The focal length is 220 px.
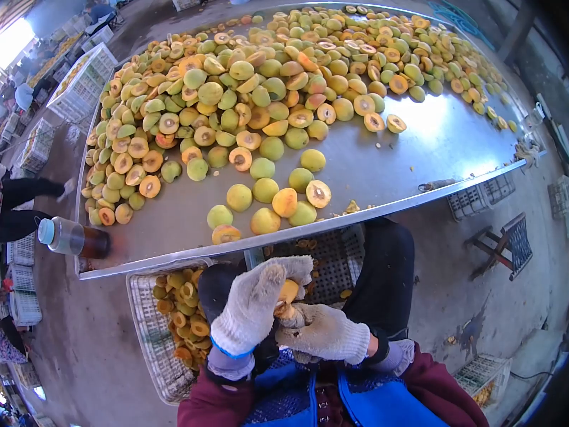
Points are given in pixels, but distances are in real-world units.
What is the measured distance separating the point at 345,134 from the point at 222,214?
0.392 m

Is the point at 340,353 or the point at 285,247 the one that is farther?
the point at 285,247

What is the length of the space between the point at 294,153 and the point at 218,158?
198mm

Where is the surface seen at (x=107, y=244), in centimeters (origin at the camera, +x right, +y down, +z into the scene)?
(-55.3, 10.1, 51.6)

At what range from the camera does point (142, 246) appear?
0.524 meters

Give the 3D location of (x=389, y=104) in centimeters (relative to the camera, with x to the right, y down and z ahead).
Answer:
(34.3, -34.3, 57.9)

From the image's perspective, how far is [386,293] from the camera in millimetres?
405

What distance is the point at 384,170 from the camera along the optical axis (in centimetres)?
52.7

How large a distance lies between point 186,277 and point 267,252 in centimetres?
33.7

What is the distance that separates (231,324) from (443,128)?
0.825 m

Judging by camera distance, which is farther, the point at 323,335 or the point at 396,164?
the point at 396,164

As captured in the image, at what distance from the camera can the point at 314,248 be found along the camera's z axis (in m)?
0.870

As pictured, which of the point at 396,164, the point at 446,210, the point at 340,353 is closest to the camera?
the point at 340,353

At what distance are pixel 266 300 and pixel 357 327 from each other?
140 mm

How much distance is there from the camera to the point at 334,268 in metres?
0.852

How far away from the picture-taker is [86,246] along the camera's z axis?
1.543 ft

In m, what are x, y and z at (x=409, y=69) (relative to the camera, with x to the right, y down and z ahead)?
(0.458, -0.504, 0.552)

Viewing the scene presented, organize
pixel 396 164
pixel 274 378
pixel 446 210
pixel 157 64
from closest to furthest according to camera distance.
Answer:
pixel 274 378, pixel 396 164, pixel 157 64, pixel 446 210

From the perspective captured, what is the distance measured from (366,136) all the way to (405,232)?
0.284 meters

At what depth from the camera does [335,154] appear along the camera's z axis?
1.805 ft

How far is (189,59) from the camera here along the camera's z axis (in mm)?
455

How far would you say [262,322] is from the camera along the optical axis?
0.215 metres

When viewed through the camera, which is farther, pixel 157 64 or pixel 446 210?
pixel 446 210
